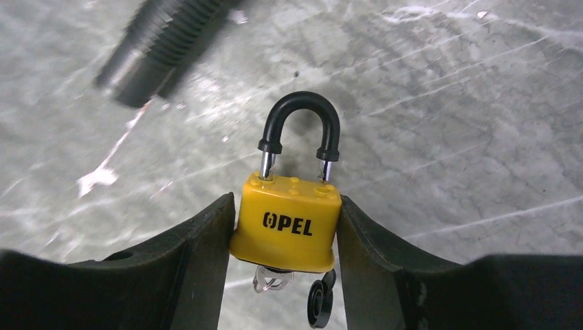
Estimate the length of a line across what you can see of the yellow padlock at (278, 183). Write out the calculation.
Physical size: about 4.0 cm
Edge pixels: (247, 179), (337, 191)
Size in pixels = sqrt((337 - 247)^2 + (191 - 179)^2) = 91 px
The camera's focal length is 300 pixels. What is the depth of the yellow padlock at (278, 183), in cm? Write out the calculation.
Depth = focal length * physical size / size in pixels = 300 * 4.0 / 91 = 13.2 cm
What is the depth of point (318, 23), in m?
0.133
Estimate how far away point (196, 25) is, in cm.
12.6
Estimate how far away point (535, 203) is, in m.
0.148
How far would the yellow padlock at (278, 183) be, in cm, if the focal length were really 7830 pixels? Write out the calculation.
Depth = focal length * physical size / size in pixels = 7830 * 4.0 / 91 = 344.2 cm
